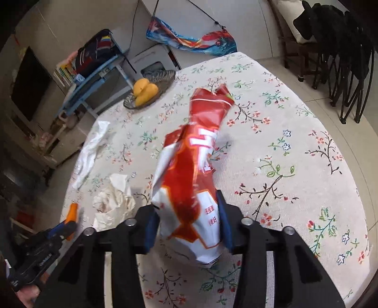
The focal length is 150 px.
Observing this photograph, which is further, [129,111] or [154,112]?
[129,111]

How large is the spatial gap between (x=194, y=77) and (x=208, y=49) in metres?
0.790

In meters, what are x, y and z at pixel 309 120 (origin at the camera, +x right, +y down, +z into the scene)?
(0.137, -0.043, 0.119)

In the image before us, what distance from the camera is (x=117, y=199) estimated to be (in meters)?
0.128

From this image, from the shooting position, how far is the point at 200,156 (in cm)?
8.8

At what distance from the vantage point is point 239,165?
0.439 ft

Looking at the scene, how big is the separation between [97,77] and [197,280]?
1.160 metres

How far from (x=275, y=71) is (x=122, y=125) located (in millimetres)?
1166

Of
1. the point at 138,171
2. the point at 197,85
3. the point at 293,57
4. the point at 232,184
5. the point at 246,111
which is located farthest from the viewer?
the point at 293,57

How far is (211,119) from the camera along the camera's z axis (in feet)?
0.326

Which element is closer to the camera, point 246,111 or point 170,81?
point 246,111

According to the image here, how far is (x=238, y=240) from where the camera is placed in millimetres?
64

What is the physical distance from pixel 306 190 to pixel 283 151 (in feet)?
0.146

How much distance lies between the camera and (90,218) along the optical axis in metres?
0.176

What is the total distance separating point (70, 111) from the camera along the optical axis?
0.915m

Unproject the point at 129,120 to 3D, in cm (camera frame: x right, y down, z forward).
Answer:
(-12.7, -8.2, 28.6)

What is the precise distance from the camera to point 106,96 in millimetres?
1262
